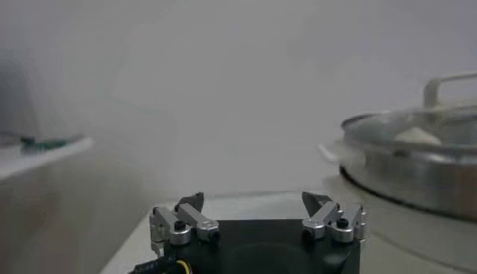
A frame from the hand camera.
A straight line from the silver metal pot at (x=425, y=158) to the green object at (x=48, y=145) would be 58 cm long.
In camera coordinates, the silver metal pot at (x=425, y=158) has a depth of 24 cm.
